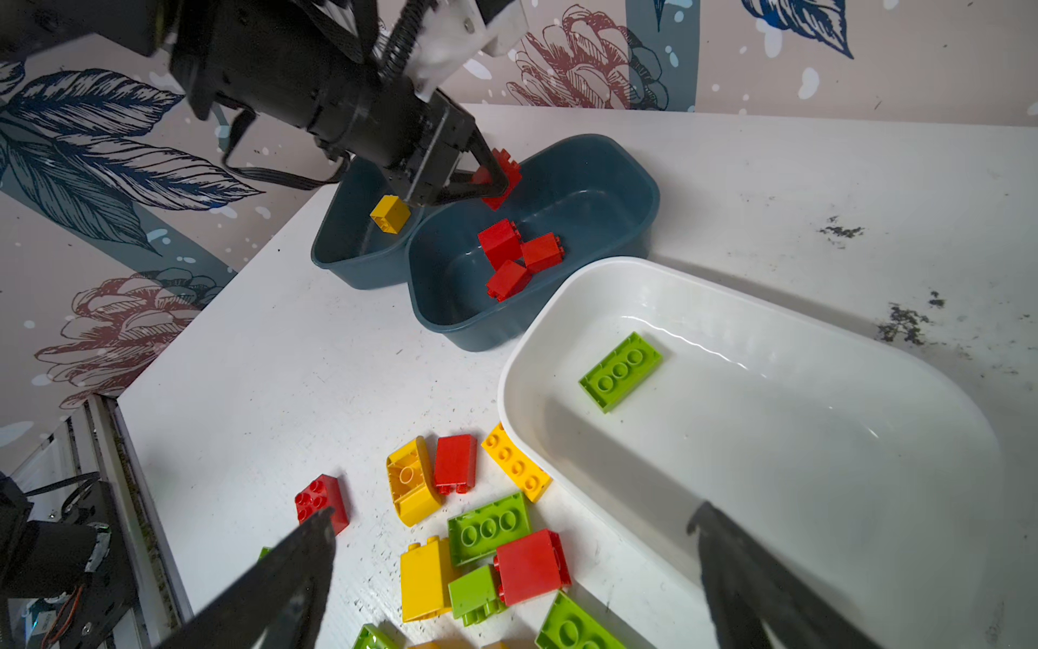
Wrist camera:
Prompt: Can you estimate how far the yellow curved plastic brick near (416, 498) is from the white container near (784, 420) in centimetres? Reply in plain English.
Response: A string stretched from the white container near (784, 420) to the yellow curved plastic brick near (416, 498) would measure 28.0 cm.

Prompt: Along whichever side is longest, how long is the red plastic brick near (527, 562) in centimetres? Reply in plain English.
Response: The estimated length of the red plastic brick near (527, 562) is 4.4 cm.

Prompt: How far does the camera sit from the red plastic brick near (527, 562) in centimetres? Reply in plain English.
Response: Measured from the camera, the red plastic brick near (527, 562) is 23.7 cm away.

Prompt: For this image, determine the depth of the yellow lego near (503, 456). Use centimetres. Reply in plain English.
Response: In this image, the depth of the yellow lego near (503, 456) is roughly 30.1 cm.

